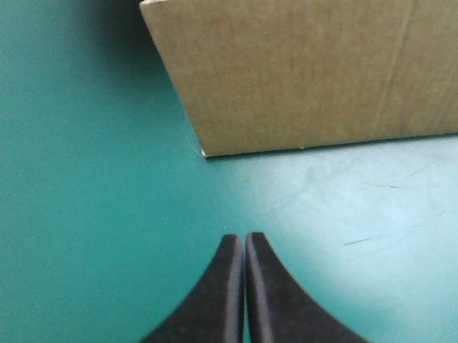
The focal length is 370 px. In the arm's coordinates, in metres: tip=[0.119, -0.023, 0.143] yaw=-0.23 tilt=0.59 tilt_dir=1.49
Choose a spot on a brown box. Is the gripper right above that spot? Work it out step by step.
Brown box: pixel (271, 75)
Going straight down, the gripper lands at: (257, 255)
Gap right in the picture ~ 0.011 m
Gap up in the picture ~ 0.071 m
Picture right, in the arm's axes = (cos(yaw), sin(yaw)) = (cos(-0.23), sin(-0.23)) = (0.974, -0.228)
Picture up, in the arm's axes = (-sin(yaw), cos(yaw)) = (0.228, 0.974)
Move = gap right * picture right + gap up * picture up = 0.011 * (0.974, -0.228) + 0.071 * (0.228, 0.974) = (0.027, 0.067) m
New position = tip + move = (0.119, -0.023) + (0.027, 0.067) = (0.146, 0.044) m
Length of the move = sqrt(0.027**2 + 0.067**2) = 0.072 m
Lined up (within 0.02 m)? 0.072 >= 0.02, so no
